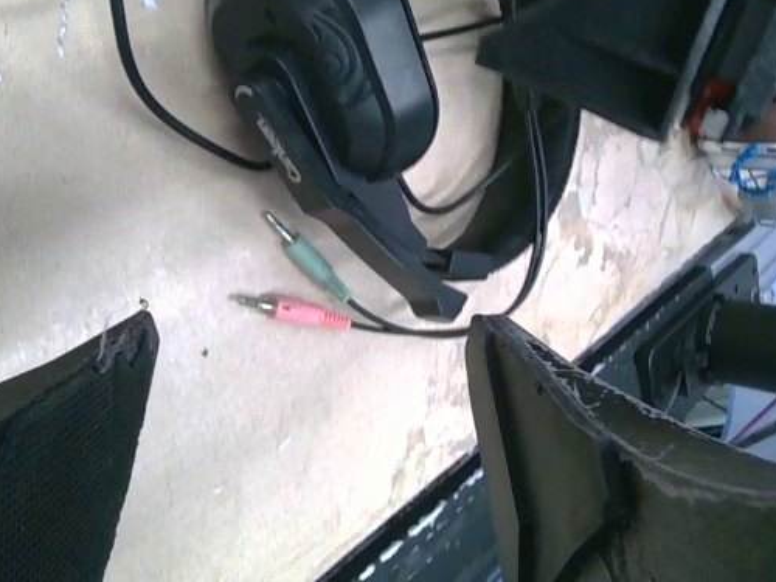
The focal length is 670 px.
To place the black headphones at (308, 6) at the pink plug at (284, 309), would a person move it down or up in the picture?
A) down
B) up
A)
If the goal is alignment with the pink plug at (284, 309), is the correct sideways move for the gripper right or left?
A) right
B) left
B)
